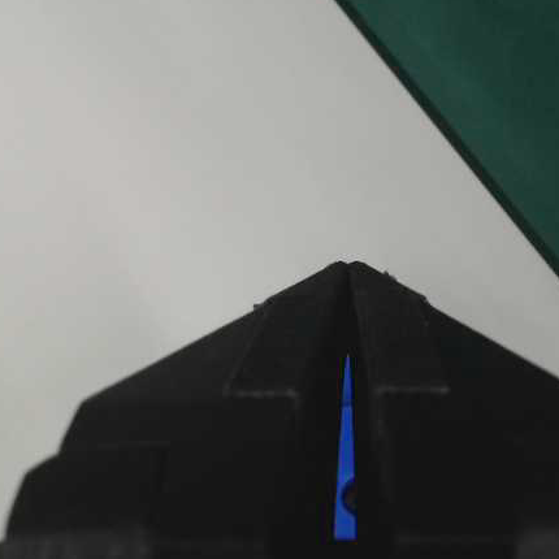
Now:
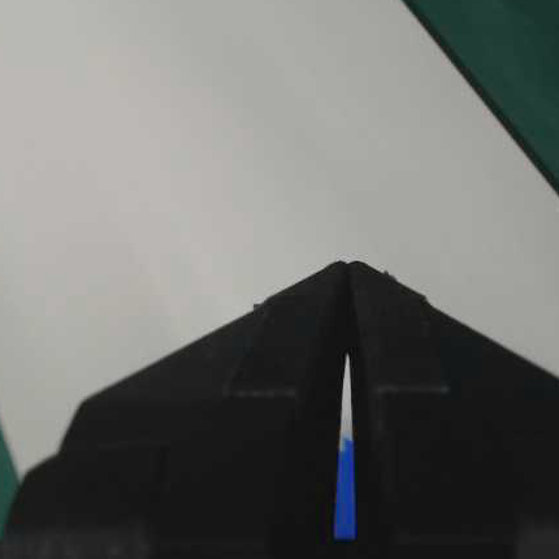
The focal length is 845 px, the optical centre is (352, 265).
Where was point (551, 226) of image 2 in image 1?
[473, 209]
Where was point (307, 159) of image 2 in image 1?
[226, 149]
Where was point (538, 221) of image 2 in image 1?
[460, 204]
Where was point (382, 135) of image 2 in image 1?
[301, 122]
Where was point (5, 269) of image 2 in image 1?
out of view
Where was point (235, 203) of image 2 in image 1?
[155, 198]
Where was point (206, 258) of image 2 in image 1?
[127, 257]
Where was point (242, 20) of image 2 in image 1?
[151, 4]
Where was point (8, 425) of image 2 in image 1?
out of view
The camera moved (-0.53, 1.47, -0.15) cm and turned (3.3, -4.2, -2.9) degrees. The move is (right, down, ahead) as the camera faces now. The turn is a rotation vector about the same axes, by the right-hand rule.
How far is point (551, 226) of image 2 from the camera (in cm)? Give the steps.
In image 1: (473, 209)
Lens distortion: small
Without the rotation = (473, 209) rotated by (-3.3, 4.2, 2.9) degrees = (538, 265)
Disparity in y = 265 - 226 = 39 px
Pixels from centre = 265 - 265 = 0 px
Depth = (focal length × move down - pixels from centre × move ahead) / disparity = (845 × 1.47 - 0 × (-0.15)) / 39 = (1242.15 - 0) / 39 = 1242.15 / 39 = 31.9 cm
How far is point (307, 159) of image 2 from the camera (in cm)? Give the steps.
In image 1: (226, 149)
Lens distortion: small
Without the rotation = (226, 149) rotated by (-3.3, 4.2, 2.9) degrees = (294, 194)
Disparity in y = 194 - 159 = 35 px
Pixels from centre = 194 - 265 = -71 px
Depth = (focal length × move down - pixels from centre × move ahead) / disparity = (845 × 1.47 - (-71) × (-0.15)) / 35 = (1242.15 - 10.65) / 35 = 1231.5 / 35 = 35.2 cm
